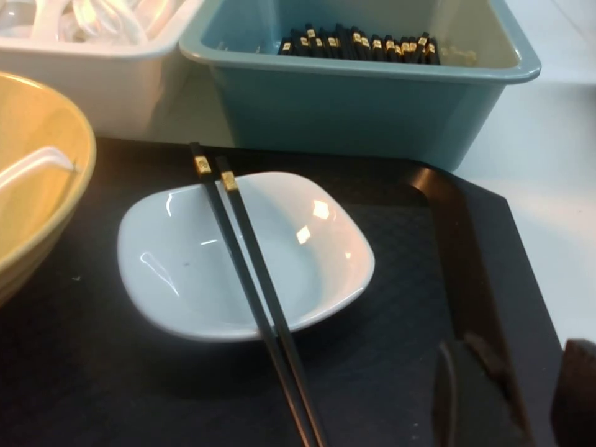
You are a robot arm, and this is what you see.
From this vantage point, how far off is point (215, 424) (centimetres)? A rough figure will do. 25
Camera-to-point (212, 50) range (centimetres)? A rough figure will do. 35
From the camera, how far is point (310, 190) (centimetres)? A rough figure will do. 33
